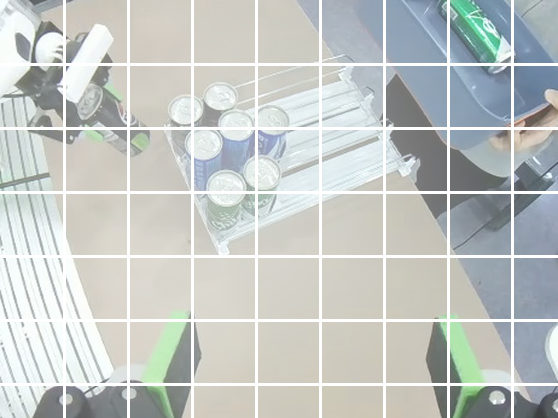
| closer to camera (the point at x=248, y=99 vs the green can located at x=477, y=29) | The green can located at x=477, y=29. |
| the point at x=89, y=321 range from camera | 73.7 centimetres. |
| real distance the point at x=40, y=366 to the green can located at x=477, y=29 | 93.8 centimetres. |
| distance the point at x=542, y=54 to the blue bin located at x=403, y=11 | 22.5 centimetres. |
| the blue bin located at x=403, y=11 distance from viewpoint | 51.4 centimetres. |
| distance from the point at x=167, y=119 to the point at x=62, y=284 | 36.9 centimetres. |
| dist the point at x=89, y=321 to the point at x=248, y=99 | 50.7 centimetres. |
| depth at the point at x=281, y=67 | 82.5 centimetres. |
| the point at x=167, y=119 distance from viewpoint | 75.0 centimetres. |
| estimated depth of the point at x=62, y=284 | 75.3 centimetres. |
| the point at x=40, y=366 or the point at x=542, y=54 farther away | The point at x=40, y=366. |
